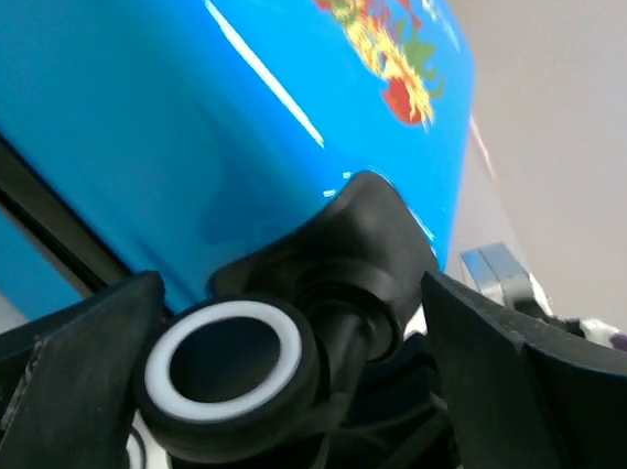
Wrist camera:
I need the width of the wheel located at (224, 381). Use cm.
4.6 centimetres

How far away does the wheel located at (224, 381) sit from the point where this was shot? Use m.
0.110 metres

